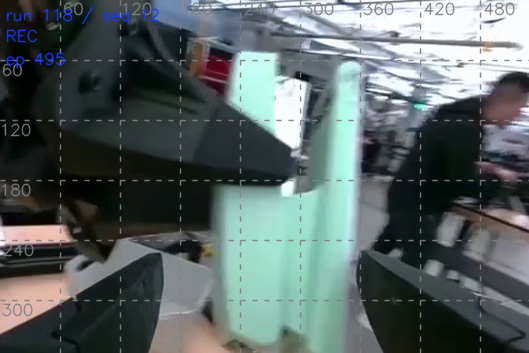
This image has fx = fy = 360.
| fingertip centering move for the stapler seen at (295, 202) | 13 mm to the right and 14 mm up |
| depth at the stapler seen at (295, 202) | 120 mm |
